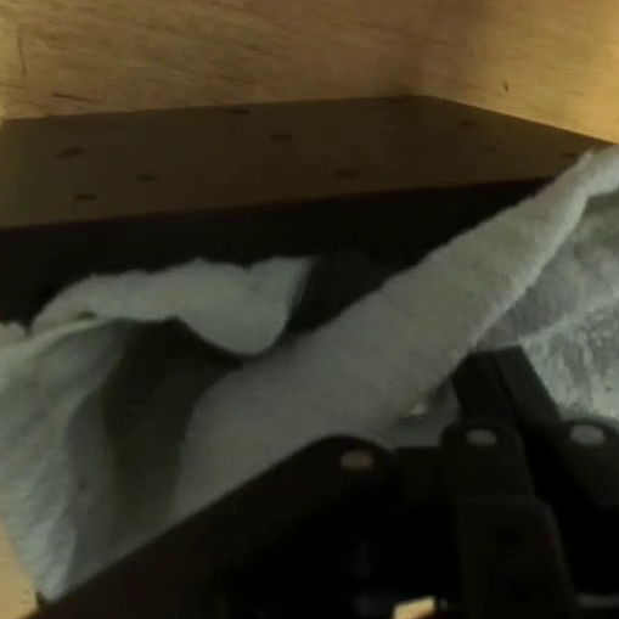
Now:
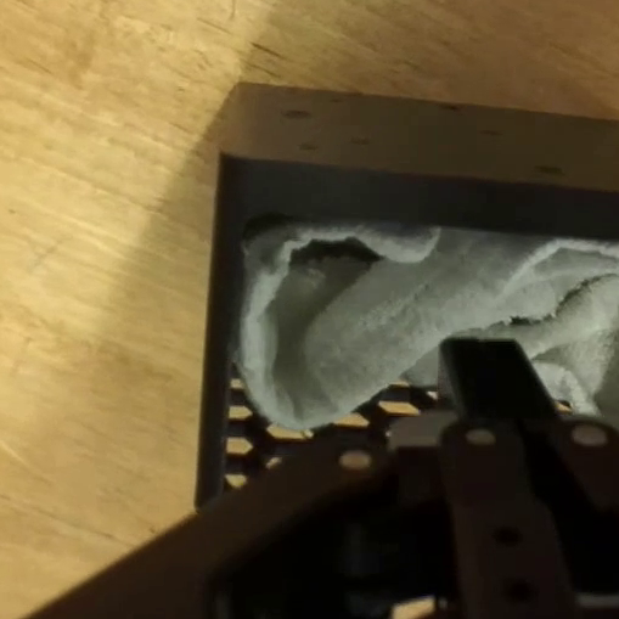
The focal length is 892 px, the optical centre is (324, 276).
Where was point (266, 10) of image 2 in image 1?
[58, 55]
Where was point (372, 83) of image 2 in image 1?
[191, 105]
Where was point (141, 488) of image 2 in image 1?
hidden
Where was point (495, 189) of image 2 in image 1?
moved
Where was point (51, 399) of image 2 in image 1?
out of view
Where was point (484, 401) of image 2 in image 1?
on the gripper
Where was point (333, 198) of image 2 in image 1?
moved
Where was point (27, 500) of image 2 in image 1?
out of view
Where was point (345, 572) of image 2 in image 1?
on the gripper
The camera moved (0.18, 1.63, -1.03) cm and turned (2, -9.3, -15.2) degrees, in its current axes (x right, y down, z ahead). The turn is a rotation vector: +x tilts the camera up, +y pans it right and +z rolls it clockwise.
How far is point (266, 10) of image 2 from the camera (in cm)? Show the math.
Match in image 1: (58, 55)
Lens distortion: small
Without the rotation = (58, 55) rotated by (-2, 9.3, 15.2) degrees = (269, 52)
Disparity in y = 52 − 10 = 42 px
Pixels from centre = 52 − 276 = -224 px
Depth = (focal length × move down − pixels from centre × move ahead) / disparity = (892 × 1.63 − (-224) × (-1.03)) / 42 = (1453.96 − 230.72) / 42 = 1223.24 / 42 = 29.1 cm
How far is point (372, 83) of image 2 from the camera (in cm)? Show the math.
Match in image 1: (191, 105)
Lens distortion: small
Without the rotation = (191, 105) rotated by (-2, 9.3, 15.2) degrees = (380, 128)
Disparity in y = 128 − 83 = 45 px
Pixels from centre = 128 − 276 = -148 px
Depth = (focal length × move down − pixels from centre × move ahead) / disparity = (892 × 1.63 − (-148) × (-1.03)) / 45 = (1453.96 − 152.44) / 45 = 1301.52 / 45 = 28.9 cm
